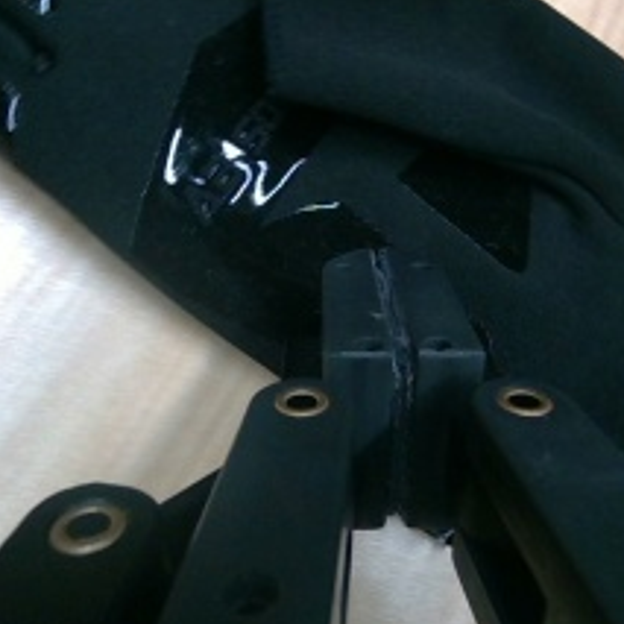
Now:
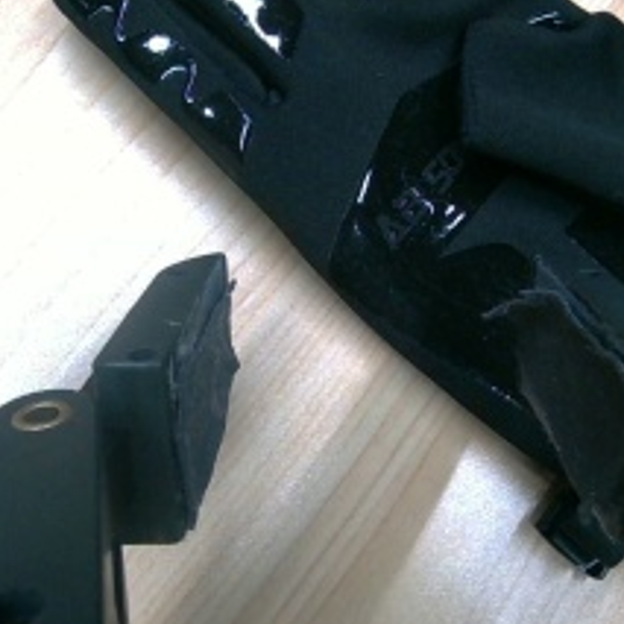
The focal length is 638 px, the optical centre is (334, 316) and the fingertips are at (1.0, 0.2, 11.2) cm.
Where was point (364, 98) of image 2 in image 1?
[153, 52]
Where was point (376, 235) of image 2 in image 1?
[185, 211]
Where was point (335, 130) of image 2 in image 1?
[122, 95]
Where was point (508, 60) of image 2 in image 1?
out of view
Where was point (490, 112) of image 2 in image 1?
[298, 56]
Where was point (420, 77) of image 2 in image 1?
[220, 21]
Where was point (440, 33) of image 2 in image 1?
out of view
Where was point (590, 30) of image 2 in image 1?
out of view
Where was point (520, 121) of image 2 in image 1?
[333, 63]
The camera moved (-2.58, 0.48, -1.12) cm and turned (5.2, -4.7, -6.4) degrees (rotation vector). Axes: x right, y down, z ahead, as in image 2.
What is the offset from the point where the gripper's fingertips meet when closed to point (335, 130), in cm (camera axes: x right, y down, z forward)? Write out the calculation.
In image 1: (122, 95)
Lens distortion: small
With the camera's turn undone = (122, 95) rotated by (-5.2, 4.7, 6.4) degrees = (205, 144)
Shift in x = 205 - 335 = -130 px
Pixels from centre = 205 - 334 = -129 px
Depth = (focal length × move right - pixels from centre × move ahead) / shift = (638 × (-2.58) - (-129) × (-1.12)) / (-130) = (-1646.04 - 144.48) / (-130) = -1790.52 / (-130) = 13.8 cm
Right of the camera = (x - centre x) × depth / focal length = (335 - 334) × 13.8 / 638 = 0.0 cm
Down from the camera = (y - centre y) × depth / focal length = (130 - 316) × 13.8 / 638 = -4.0 cm
From the fingertips = (right, down, depth) - fingertips = (0.0, -4.0, 13.8) - (1.0, 0.2, 11.2) = (-1.0, -4.2, 2.6) cm
Is that point where the fingertips would close? no
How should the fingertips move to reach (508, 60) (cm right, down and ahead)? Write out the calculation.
In image 1: out of view, so can't triangulate
Depth by eye ≈ 13.6 cm
Right of the camera = (x - centre x) × depth / focal length = (508 - 334) × 13.6 / 638 = 3.7 cm
Down from the camera = (y - centre y) × depth / focal length = (60 - 316) × 13.6 / 638 = -5.5 cm
From the fingertips = (right, down, depth) - fingertips = (3.7, -5.5, 13.6) - (1.0, 0.2, 11.2) = (2.7, -5.7, 2.4) cm
Is that point where the fingertips would close? no
